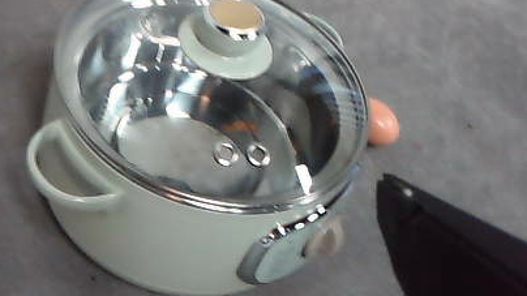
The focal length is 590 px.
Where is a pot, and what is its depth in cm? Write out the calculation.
Pixel: (145, 235)
Opposite edges: (48, 93), (351, 181)
Span in pixels = sqrt((351 - 48)**2 + (181 - 93)**2) = 316 px
Actual span ~ 22.1 cm
Depth = focal length * actual span / span in pixels = 590 * 22.1 / 316 = 41.3 cm
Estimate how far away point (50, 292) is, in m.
0.439
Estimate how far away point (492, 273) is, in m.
0.092
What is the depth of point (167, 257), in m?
0.394
